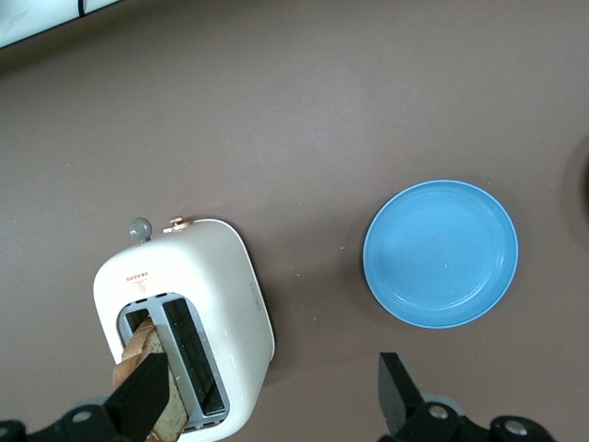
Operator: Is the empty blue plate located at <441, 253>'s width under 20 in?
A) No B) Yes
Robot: B
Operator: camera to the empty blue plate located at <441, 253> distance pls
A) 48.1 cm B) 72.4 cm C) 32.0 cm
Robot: A
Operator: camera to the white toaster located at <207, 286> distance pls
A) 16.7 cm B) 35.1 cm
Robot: B
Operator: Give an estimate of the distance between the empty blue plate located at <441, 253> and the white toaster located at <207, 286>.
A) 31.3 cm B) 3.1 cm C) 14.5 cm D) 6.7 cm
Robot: A
